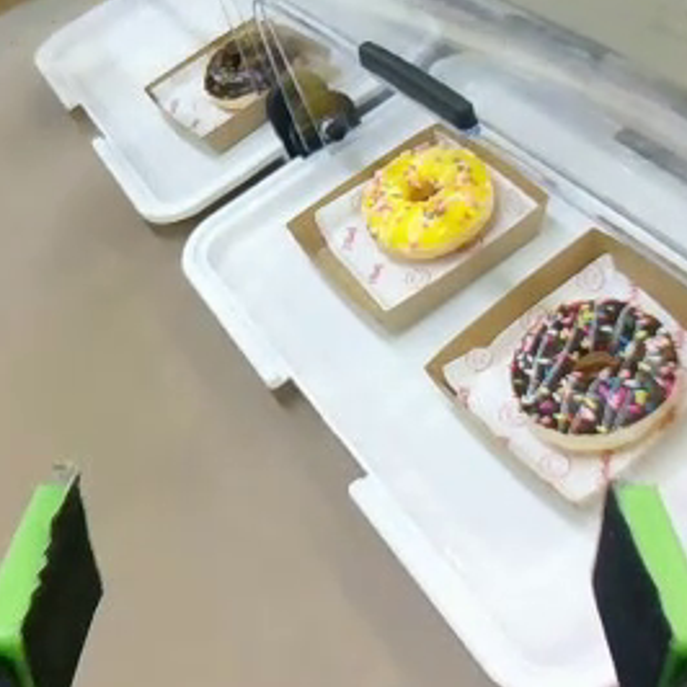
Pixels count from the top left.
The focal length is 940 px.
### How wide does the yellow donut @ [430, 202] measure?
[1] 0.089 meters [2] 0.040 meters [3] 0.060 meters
1

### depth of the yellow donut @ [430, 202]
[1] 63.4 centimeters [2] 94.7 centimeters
1

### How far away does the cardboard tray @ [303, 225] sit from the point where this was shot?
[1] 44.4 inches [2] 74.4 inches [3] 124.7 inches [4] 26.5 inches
4

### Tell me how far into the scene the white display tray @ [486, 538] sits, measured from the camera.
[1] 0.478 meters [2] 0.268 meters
1

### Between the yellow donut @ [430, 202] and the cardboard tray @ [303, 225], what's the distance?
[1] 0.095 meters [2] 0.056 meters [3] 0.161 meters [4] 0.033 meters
1

